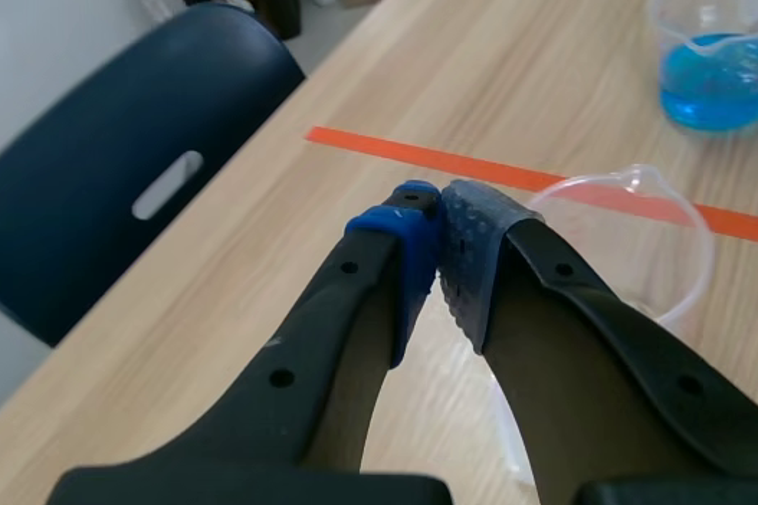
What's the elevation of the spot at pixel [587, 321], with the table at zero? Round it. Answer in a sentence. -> Its height is 0.24 meters.
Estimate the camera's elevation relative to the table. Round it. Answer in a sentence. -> It's 0.31 meters up.
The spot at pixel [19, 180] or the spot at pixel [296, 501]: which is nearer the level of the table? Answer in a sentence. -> The spot at pixel [19, 180] is lower.
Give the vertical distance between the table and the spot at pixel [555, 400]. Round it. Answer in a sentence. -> It's 0.22 meters up.
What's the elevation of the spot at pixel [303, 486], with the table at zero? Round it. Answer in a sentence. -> Its height is 0.27 meters.
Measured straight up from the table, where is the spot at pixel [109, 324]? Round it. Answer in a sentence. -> It's 0.00 meters up.
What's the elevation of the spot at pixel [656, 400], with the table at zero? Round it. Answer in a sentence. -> It's 0.24 meters up.
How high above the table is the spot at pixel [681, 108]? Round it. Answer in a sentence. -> It's 0.02 meters up.
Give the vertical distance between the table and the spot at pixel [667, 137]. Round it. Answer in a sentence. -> It's 0.00 meters up.
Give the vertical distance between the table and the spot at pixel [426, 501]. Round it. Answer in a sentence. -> It's 0.26 meters up.
